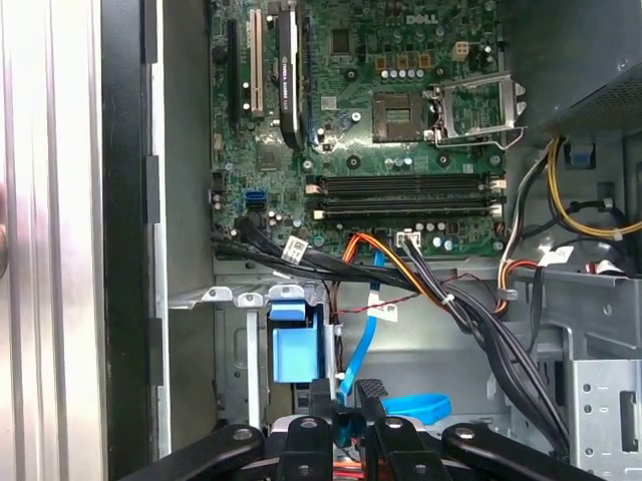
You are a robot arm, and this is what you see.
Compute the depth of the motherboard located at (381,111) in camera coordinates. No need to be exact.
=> The camera sees the motherboard located at (381,111) at a depth of 336 mm.
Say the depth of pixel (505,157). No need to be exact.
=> Pixel (505,157) is at a depth of 339 mm.
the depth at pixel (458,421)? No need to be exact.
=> The distance from the camera to pixel (458,421) is 345 mm.
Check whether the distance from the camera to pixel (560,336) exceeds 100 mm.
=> yes
